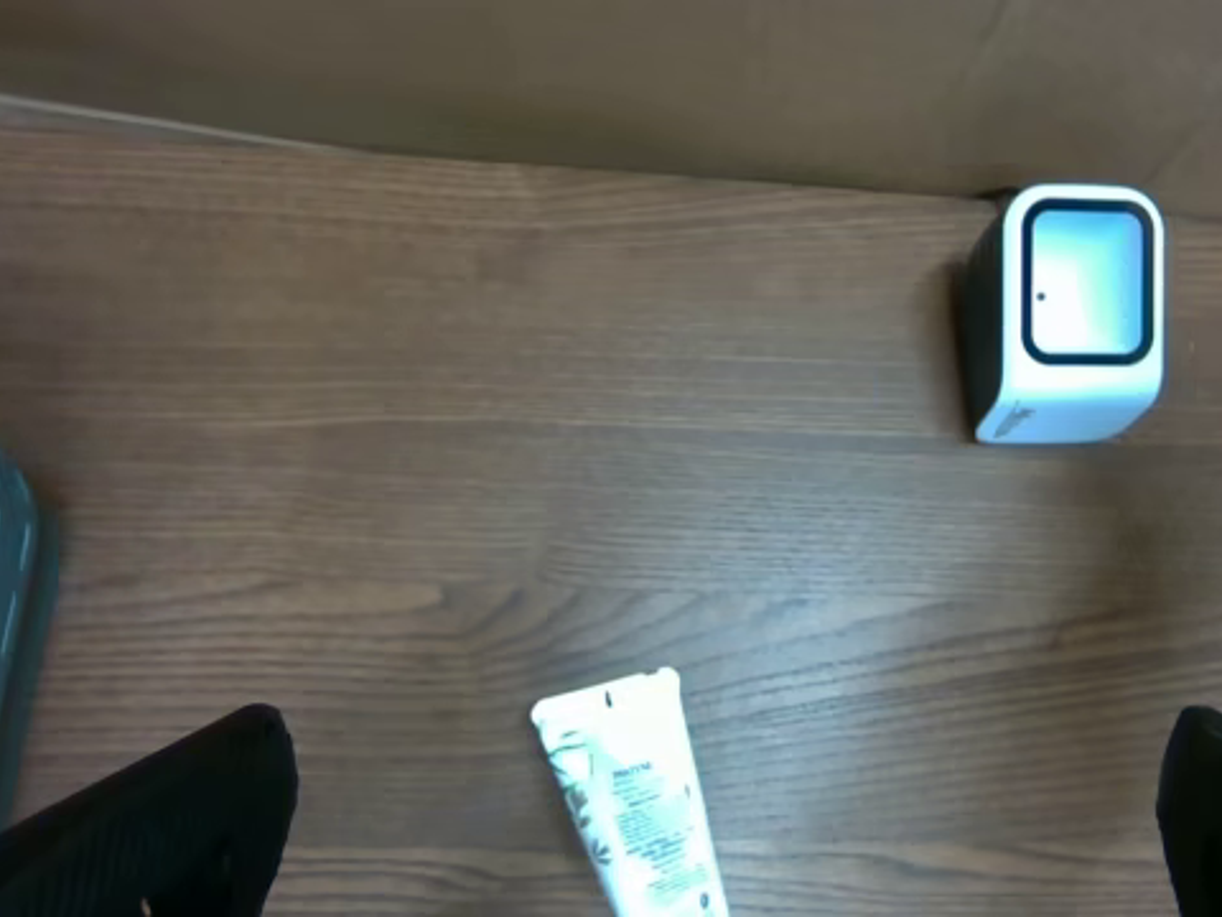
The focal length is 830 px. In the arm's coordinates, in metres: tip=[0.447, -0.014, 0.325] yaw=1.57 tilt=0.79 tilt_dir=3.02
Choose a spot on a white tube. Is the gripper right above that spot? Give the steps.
White tube: pixel (612, 727)
Where the gripper would land: (629, 744)
Error right in the image: about -0.008 m
Error up in the image: about 0.008 m
Image right, in the arm's axes = (cos(yaw), sin(yaw)) = (cos(1.57), sin(1.57)) = (0.001, 1.000)
Image up, in the arm's axes = (-sin(yaw), cos(yaw)) = (-1.000, 0.001)
Move = error right * image right + error up * image up = -0.008 * (0.001, 1.000) + 0.008 * (-1.000, 0.001) = (-0.008, -0.008) m
New position = tip + move = (0.447, -0.014) + (-0.008, -0.008) = (0.439, -0.022) m
Distance to move = sqrt((-0.008)^2 + (-0.008)^2) = 0.011 m
Lined up (within 0.02 m)? 0.011 < 0.02, so yes
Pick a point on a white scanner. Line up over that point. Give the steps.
White scanner: pixel (1062, 271)
Where the gripper would land: (629, 744)
Error right in the image: about 0.209 m
Error up in the image: about 0.230 m
Image right, in the arm's axes = (cos(yaw), sin(yaw)) = (cos(1.57), sin(1.57)) = (0.001, 1.000)
Image up, in the arm's axes = (-sin(yaw), cos(yaw)) = (-1.000, 0.001)
Move = error right * image right + error up * image up = 0.209 * (0.001, 1.000) + 0.230 * (-1.000, 0.001) = (-0.230, 0.209) m
New position = tip + move = (0.447, -0.014) + (-0.230, 0.209) = (0.217, 0.195) m
Distance to move = sqrt((-0.230)^2 + 0.209^2) = 0.311 m
Lined up before the move (within 0.02 m)? 0.311 >= 0.02, so no
